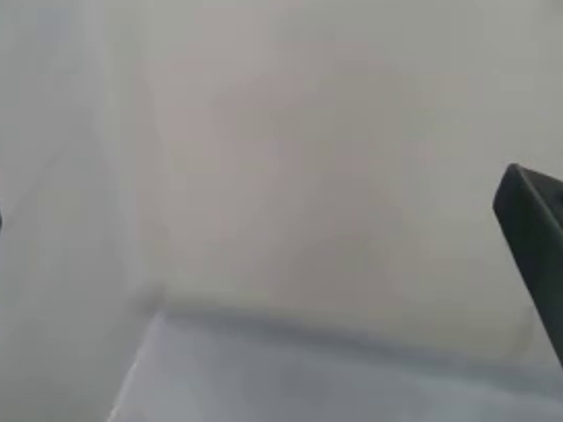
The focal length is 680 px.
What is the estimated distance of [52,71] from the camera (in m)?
0.482

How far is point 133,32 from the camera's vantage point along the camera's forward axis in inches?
21.39

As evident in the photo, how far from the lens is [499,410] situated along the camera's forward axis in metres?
0.795

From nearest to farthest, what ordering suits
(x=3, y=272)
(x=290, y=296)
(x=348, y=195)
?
(x=3, y=272) < (x=348, y=195) < (x=290, y=296)

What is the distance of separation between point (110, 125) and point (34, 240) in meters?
0.138

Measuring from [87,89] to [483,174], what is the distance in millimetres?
329

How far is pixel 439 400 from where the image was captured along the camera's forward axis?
797mm

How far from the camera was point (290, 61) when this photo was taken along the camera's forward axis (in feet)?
1.758

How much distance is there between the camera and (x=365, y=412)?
30.67 inches

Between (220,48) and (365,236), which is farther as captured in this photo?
(365,236)

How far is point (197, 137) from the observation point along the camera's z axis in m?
0.602

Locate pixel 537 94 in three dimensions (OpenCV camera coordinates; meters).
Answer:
(0.182, -0.085, 0.518)

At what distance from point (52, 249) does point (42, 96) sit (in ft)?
0.411

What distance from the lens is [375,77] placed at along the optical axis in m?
0.533

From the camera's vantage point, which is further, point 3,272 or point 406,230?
point 406,230

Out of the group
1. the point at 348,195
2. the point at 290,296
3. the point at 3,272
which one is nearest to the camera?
the point at 3,272

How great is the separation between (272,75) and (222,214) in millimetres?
165

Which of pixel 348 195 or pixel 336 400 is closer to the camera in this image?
pixel 348 195

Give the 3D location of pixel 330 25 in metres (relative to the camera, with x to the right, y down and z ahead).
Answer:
(0.033, -0.137, 0.510)

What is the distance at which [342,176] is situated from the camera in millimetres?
602

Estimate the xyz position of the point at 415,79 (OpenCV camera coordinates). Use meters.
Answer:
(0.098, -0.099, 0.527)

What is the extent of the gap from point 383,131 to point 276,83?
9.5 centimetres

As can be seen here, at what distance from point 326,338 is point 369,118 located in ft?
1.215
